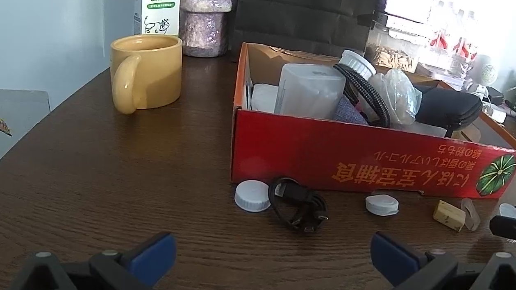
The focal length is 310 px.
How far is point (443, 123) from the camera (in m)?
0.292
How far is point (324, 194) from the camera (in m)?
0.267
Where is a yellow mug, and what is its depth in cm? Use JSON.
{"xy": [144, 63], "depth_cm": 31.9}
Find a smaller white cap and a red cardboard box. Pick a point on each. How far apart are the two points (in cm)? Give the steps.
Smaller white cap: at (251, 195), depth: about 23.9 cm
Red cardboard box: at (324, 154), depth: about 24.6 cm
Offset across the image: about 6.7 cm
Depth offset = 24.6 - 23.9 = 0.7 cm
Distance = sqrt(offset across the image^2 + depth offset^2) = sqrt(6.7^2 + 0.7^2) = 6.7 cm
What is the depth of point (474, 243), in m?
0.236
